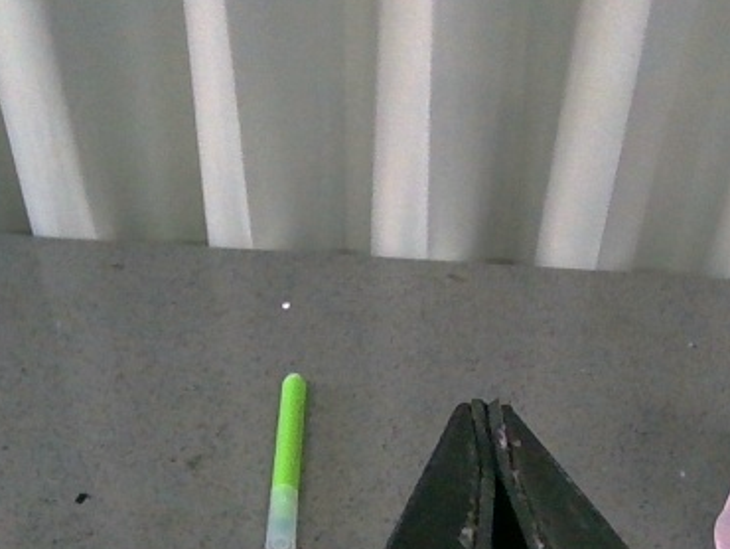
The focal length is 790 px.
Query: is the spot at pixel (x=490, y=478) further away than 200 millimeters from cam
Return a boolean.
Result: false
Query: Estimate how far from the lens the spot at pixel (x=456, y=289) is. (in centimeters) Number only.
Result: 64.7
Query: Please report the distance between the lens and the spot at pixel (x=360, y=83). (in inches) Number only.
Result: 24.9
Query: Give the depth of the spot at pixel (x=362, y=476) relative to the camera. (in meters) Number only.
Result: 0.465
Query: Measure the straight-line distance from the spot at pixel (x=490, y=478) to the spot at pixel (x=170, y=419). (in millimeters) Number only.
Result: 451
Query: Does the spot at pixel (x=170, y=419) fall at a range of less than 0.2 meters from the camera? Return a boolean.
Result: false
